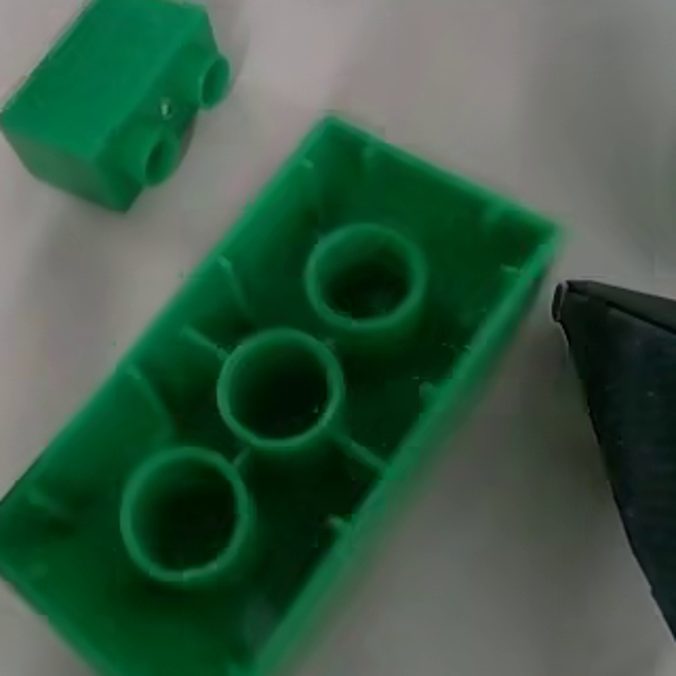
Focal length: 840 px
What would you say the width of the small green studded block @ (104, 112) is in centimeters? About 2.4 cm.
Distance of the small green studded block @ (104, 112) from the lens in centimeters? About 11.8 cm.
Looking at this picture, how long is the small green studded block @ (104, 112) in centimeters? About 3.5 cm.
